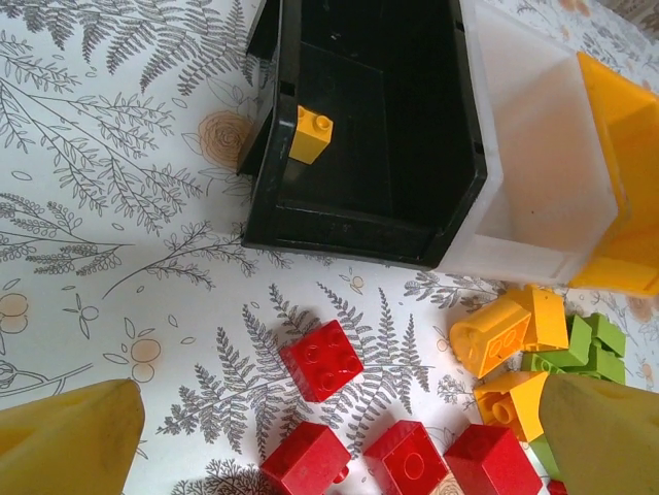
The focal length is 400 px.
Between the red lego near column 404, row 459 and the boxy plastic white bin near column 543, row 210, the closer to the fingers is the red lego.
The arm's lateral step to align the jaws with the black bin near column 387, row 195 is 35 millimeters to the right.
